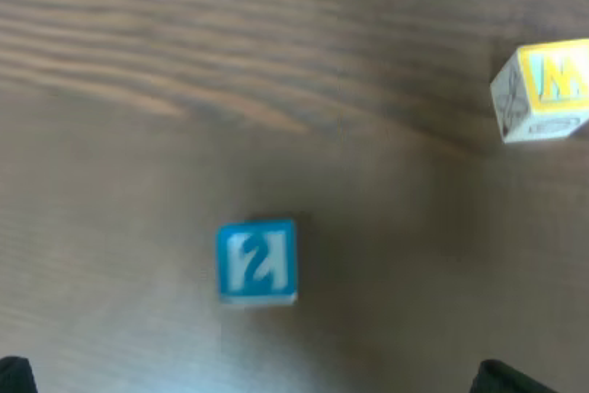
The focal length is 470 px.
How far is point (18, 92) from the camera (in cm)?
24.8
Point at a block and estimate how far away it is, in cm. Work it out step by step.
Location: (550, 90)
Endpoints: (545, 44), (555, 137)
Span in the image = √((555 − 545)² + (137 − 44)²) = 94 px
True span ≈ 4.0 cm
Depth = focal length × true span ÷ span in the image = 470 × 4.0 ÷ 94 = 20.0 cm
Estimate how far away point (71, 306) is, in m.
0.217
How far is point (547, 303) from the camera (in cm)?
19.5
